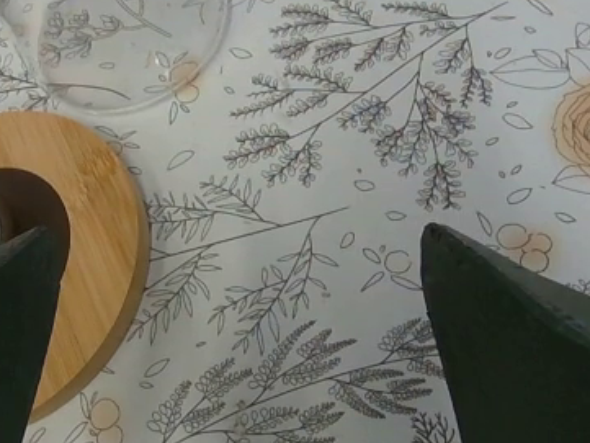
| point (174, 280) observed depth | 8.7 inches |
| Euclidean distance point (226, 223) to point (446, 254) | 4.2 inches |
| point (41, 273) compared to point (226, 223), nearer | point (41, 273) |
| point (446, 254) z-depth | 5.4 inches |
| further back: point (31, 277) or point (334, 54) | point (334, 54) |
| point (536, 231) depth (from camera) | 8.2 inches |
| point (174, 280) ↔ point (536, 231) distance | 4.7 inches |
